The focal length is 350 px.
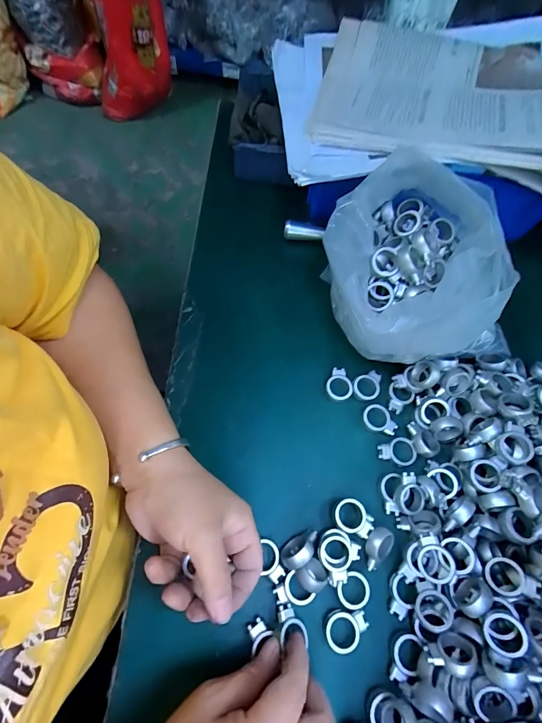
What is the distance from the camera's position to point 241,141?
39.2 cm

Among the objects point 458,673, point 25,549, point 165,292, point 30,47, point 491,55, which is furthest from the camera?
point 30,47

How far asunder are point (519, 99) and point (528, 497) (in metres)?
0.37

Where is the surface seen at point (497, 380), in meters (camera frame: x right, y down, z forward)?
(0.210, 0.017, 0.326)

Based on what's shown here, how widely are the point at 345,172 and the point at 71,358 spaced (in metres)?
0.29

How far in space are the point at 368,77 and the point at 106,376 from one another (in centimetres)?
38.8

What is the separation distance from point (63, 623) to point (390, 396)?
295 mm

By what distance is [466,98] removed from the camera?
1.138 feet

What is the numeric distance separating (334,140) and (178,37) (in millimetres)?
2511

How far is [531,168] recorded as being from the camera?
0.32 metres

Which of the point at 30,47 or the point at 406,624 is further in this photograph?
the point at 30,47

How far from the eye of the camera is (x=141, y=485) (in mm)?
238

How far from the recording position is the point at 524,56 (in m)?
0.37

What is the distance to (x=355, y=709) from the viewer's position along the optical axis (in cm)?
25.3

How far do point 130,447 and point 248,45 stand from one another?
6.512ft

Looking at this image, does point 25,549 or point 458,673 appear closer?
point 25,549

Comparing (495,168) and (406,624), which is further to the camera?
(495,168)

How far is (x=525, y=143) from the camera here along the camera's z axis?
1.040ft

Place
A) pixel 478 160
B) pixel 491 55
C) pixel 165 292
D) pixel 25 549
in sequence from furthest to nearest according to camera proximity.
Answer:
1. pixel 165 292
2. pixel 491 55
3. pixel 478 160
4. pixel 25 549

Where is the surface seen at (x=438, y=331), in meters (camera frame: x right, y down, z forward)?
(0.129, -0.023, 0.269)

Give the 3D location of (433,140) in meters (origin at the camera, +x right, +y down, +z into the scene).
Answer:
(0.151, -0.206, 0.326)

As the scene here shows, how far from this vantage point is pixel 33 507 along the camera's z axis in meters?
0.17

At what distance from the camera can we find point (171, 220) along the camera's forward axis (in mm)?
1473
